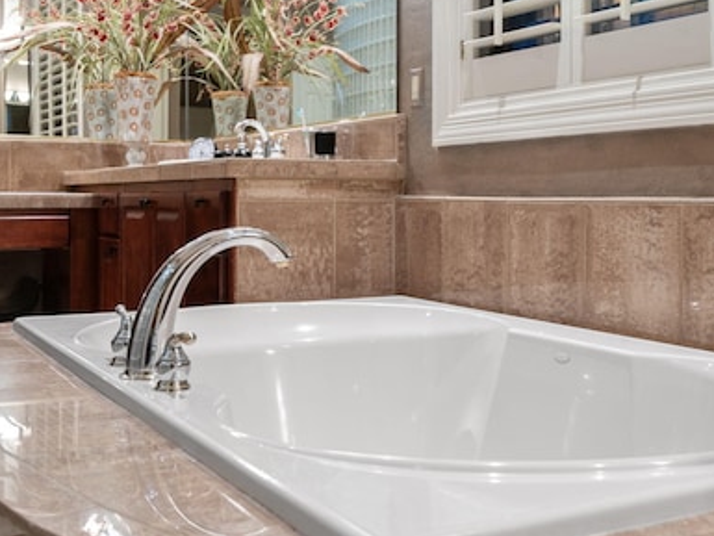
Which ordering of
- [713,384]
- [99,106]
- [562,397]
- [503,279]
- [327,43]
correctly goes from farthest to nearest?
[99,106], [327,43], [503,279], [562,397], [713,384]

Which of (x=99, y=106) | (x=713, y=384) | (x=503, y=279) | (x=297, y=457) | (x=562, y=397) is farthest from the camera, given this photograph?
(x=99, y=106)

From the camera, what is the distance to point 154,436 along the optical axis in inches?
49.4

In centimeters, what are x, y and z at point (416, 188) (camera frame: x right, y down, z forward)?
(17, -22, 283)

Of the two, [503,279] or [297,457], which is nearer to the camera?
[297,457]

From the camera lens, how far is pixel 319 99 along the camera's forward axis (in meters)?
3.44

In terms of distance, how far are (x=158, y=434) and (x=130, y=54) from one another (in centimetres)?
308

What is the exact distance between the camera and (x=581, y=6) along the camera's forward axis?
2135mm

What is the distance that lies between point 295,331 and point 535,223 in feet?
1.93

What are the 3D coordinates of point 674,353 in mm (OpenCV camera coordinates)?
(549, 148, 1735)

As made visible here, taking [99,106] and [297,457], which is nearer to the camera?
[297,457]

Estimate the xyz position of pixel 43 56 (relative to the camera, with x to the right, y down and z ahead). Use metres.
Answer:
(-1.30, -0.88, 4.33)

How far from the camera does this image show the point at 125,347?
178 centimetres

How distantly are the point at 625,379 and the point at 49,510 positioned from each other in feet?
3.66

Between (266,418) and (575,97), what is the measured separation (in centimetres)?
94

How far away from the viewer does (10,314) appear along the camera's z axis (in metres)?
4.27

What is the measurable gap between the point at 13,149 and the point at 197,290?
72.3 inches

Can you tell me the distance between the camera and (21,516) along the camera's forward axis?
942 millimetres

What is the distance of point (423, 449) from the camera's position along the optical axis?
2.11m

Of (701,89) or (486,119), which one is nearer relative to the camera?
(701,89)

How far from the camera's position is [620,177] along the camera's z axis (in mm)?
2078

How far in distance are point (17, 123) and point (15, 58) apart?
27cm

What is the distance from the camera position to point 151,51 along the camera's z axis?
4054mm
